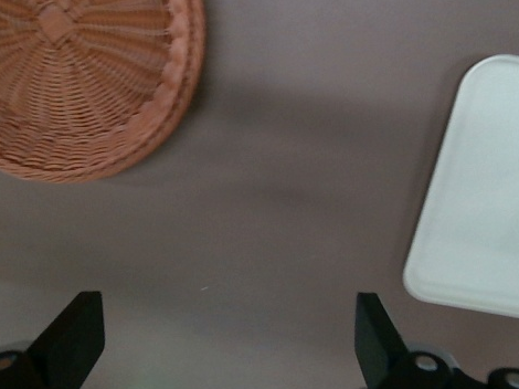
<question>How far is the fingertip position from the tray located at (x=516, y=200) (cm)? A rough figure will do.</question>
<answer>38 centimetres</answer>
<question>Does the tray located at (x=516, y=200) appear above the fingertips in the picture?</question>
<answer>yes</answer>
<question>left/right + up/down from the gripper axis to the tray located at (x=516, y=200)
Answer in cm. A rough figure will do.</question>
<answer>27 centimetres to the right / 3 centimetres down</answer>
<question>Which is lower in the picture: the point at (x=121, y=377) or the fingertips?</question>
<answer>the point at (x=121, y=377)</answer>
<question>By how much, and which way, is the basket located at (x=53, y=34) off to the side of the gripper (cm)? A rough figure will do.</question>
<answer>19 centimetres to the left</answer>
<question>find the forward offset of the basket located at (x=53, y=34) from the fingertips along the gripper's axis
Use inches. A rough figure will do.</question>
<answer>11 inches</answer>
